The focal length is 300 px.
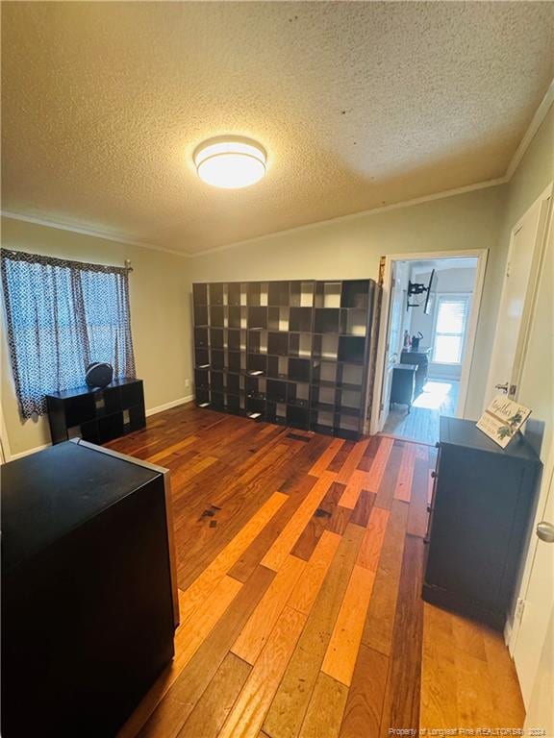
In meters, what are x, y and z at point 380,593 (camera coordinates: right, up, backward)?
(0.57, -1.23, -1.63)

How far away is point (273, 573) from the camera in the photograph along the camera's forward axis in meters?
1.73

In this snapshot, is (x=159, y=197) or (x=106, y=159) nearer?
(x=106, y=159)

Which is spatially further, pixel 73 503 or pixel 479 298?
pixel 479 298

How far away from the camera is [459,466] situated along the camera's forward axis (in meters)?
1.45

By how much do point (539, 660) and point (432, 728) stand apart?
485 millimetres

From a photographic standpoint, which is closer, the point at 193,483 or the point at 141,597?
the point at 141,597

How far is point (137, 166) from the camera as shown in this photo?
82.5 inches

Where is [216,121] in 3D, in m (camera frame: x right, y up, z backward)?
(-0.34, 1.42, -1.69)

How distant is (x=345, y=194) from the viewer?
284cm

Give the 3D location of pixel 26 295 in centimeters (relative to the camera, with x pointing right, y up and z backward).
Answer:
(-235, 69, -278)

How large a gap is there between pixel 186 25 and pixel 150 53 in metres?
0.21

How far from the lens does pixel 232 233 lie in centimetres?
382

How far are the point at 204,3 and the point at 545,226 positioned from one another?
1.85 metres

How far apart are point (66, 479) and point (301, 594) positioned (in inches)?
52.8

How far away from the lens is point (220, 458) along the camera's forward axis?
301 centimetres

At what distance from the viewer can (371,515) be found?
2.24 metres

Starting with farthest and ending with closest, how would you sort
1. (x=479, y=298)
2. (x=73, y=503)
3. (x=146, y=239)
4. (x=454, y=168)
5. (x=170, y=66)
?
1. (x=146, y=239)
2. (x=479, y=298)
3. (x=454, y=168)
4. (x=170, y=66)
5. (x=73, y=503)

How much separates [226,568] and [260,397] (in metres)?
2.51

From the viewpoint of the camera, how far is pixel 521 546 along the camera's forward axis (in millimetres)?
1373

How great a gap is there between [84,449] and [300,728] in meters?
1.34

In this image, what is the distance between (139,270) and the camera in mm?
3887

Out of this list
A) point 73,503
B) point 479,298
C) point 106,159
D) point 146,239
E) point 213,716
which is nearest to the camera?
point 73,503
